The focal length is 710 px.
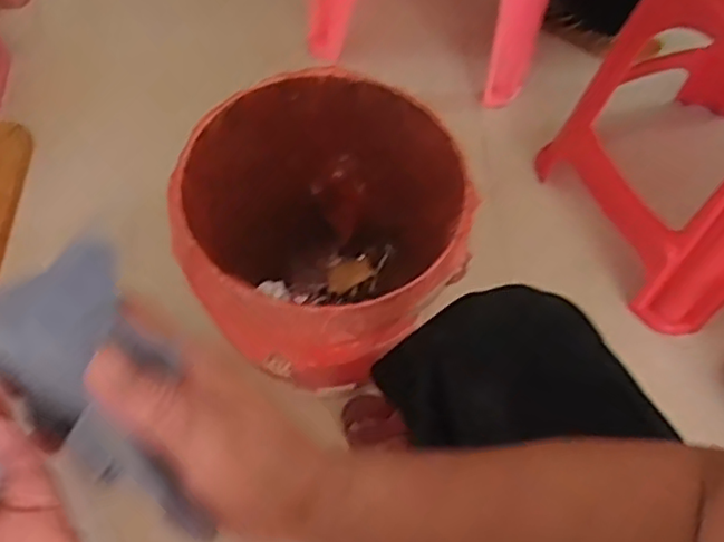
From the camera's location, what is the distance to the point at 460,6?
1.177 metres

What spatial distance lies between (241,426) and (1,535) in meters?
0.097

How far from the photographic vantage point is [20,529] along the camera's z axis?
0.262 meters

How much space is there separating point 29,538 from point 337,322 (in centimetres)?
43.4

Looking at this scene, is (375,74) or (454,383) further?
(375,74)

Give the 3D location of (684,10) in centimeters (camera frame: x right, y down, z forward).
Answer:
(34.7, -28.1, 76.2)

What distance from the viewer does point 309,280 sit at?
3.363 feet

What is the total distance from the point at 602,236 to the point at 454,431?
0.688 m

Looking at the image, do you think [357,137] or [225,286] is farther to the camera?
[357,137]

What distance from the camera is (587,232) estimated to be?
43.90 inches

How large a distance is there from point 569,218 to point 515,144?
159 mm

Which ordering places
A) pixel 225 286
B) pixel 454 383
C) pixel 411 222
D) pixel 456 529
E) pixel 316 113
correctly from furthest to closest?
pixel 411 222 → pixel 316 113 → pixel 225 286 → pixel 454 383 → pixel 456 529

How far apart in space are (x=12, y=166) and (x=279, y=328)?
30.1cm

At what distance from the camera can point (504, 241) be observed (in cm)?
113.1

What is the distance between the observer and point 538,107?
1187 mm

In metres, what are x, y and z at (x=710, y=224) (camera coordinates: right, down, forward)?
(0.417, -0.057, 0.871)

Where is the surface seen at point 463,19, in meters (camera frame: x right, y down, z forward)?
(0.173, -0.428, 1.186)

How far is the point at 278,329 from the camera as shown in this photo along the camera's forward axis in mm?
689

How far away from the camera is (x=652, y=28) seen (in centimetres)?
79.7

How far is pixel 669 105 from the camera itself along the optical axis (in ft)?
3.900

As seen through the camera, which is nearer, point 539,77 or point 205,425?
point 205,425

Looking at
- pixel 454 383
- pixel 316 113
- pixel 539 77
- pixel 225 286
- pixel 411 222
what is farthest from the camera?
pixel 539 77

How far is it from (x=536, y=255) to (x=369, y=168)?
341 millimetres
